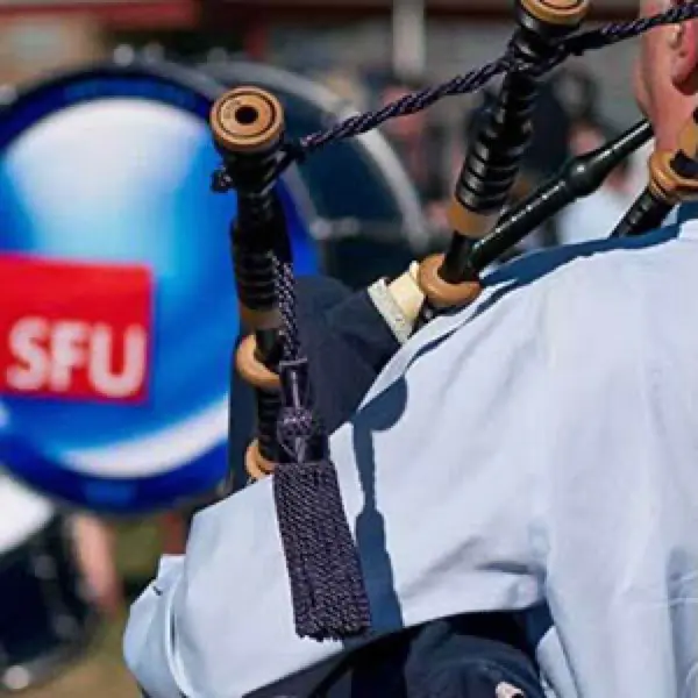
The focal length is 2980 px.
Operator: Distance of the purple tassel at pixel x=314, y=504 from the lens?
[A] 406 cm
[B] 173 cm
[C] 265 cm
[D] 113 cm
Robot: B
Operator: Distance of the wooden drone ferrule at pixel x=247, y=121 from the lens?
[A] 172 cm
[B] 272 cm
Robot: A
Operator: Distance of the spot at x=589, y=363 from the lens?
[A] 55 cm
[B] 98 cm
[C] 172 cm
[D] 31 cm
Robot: C
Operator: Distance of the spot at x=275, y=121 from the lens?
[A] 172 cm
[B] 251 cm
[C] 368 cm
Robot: A
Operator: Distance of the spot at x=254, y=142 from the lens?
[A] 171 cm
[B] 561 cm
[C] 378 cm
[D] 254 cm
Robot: A
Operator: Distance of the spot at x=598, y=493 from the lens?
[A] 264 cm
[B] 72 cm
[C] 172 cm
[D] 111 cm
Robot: C
